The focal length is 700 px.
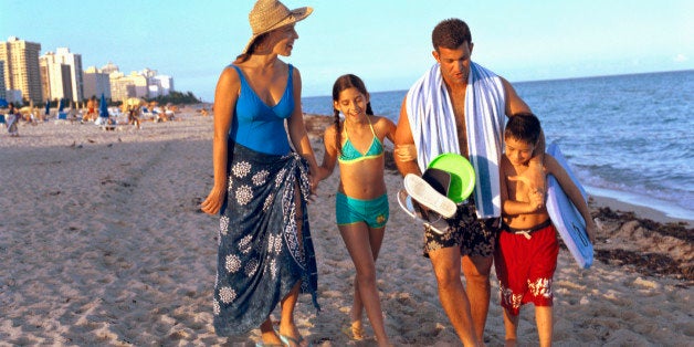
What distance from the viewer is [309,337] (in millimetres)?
4324

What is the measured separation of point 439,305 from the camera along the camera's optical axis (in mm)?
5129

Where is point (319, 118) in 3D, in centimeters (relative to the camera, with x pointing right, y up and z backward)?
(-187, 378, -4816)

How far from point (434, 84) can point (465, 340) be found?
4.27 ft

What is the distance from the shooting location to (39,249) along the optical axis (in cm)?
704

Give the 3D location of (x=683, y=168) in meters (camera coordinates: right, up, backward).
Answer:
(7.89, 0.12, -16.31)

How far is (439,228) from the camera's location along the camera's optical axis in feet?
11.1

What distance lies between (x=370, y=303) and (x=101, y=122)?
99.1ft

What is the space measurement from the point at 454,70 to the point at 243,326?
69.7 inches

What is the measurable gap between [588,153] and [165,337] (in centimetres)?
1962

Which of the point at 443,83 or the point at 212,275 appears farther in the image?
the point at 212,275

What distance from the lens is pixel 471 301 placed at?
3.81m

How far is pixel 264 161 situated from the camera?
367 centimetres

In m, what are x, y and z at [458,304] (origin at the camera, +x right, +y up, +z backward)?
(0.56, -0.66, -3.48)

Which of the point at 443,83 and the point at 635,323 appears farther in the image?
the point at 635,323

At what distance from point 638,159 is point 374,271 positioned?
55.2 feet

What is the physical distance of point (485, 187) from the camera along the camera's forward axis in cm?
345

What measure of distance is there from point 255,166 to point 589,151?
66.5ft

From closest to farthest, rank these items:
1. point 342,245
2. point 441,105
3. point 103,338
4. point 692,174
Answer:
point 441,105 → point 103,338 → point 342,245 → point 692,174

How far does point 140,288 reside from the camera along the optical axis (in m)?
5.62

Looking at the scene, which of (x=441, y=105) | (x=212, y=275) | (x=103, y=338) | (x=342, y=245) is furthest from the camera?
(x=342, y=245)

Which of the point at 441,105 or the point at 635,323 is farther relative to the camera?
the point at 635,323

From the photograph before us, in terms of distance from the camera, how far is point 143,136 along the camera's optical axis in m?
26.5
